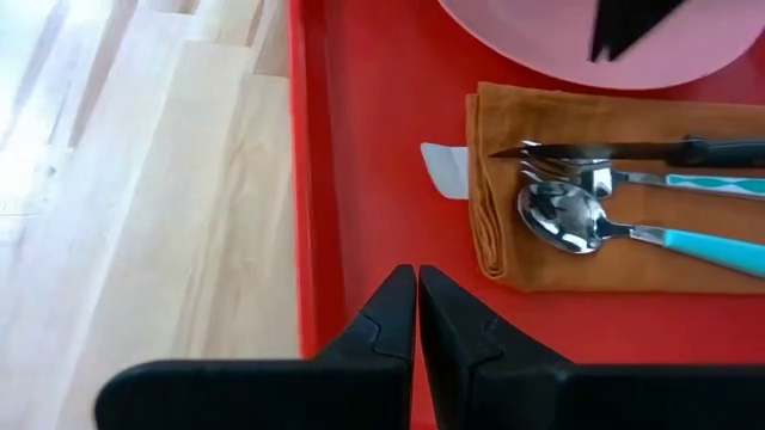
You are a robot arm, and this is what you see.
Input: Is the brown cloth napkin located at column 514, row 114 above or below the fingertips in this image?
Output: In the image, the brown cloth napkin located at column 514, row 114 is above the fingertips.
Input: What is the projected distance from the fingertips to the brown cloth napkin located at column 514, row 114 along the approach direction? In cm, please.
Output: Around 14.1 cm forward.
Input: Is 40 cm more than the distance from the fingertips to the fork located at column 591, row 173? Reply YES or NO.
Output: YES
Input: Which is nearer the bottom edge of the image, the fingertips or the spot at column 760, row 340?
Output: The spot at column 760, row 340 is closer to the bottom edge than the fingertips.
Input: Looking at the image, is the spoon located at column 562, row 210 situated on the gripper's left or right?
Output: That's right.
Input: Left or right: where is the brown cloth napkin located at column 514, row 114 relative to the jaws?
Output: I'm going with right.
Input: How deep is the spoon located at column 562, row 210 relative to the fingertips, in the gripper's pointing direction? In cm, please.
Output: Roughly 10.7 cm.
